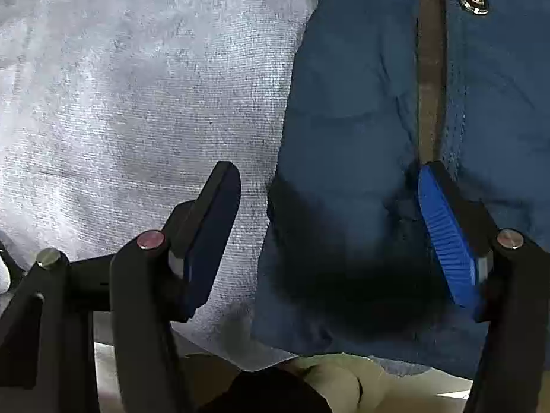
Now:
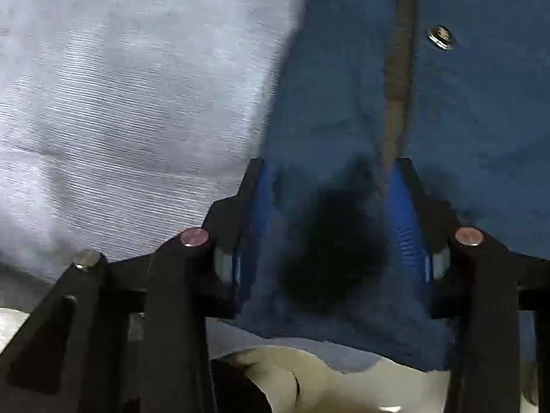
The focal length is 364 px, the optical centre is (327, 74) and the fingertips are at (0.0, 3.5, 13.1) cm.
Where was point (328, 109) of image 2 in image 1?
[354, 98]
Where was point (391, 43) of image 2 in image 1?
[419, 17]
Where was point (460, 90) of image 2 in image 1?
[501, 61]
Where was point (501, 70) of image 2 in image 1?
[546, 34]
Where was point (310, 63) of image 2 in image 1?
[330, 50]
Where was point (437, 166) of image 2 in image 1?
[483, 153]
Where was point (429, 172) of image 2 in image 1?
[476, 161]
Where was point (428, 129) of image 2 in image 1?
[470, 110]
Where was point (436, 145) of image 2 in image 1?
[480, 129]
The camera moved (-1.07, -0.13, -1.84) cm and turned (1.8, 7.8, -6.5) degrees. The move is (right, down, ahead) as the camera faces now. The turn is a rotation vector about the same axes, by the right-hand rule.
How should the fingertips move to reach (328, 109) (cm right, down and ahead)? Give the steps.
Match in image 1: (354, 98)
Lens distortion: small
Corrected for the turn = (354, 98) rotated by (-1.8, -7.8, 6.5) degrees = (301, 110)
Shift in x = 301 − 328 = -27 px
Pixels from centre = 301 − 327 = -26 px
Depth = (focal length × move right − pixels from centre × move ahead) / shift = (364 × (-1.07) − (-26) × (-1.84)) / (-27) = (-389.48 − 47.84) / (-27) = -437.32 / (-27) = 16.2 cm
Right of the camera = (x − centre x) × depth / focal length = (328 − 327) × 16.2 / 364 = 0.0 cm
Down from the camera = (y − centre y) × depth / focal length = (109 − 74) × 16.2 / 364 = 1.6 cm
Offset = (right, down, depth) − fingertips = (0.0, 1.6, 16.2) − (0.0, 3.5, 13.1) = (0.0, -1.9, 3.1) cm
Between the fingers? no
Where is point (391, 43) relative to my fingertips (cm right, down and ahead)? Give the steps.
Match in image 1: (419, 17)
Lens distortion: too large to triangulate
Depth ≈ 17.6 cm
Right of the camera = (x − centre x) × depth / focal length = (391 − 327) × 17.6 / 364 = 3.1 cm
Down from the camera = (y − centre y) × depth / focal length = (43 − 74) × 17.6 / 364 = -1.5 cm
Offset = (right, down, depth) − fingertips = (3.1, -1.5, 17.6) − (0.0, 3.5, 13.1) = (3.1, -5.0, 4.5) cm
Between the fingers? no
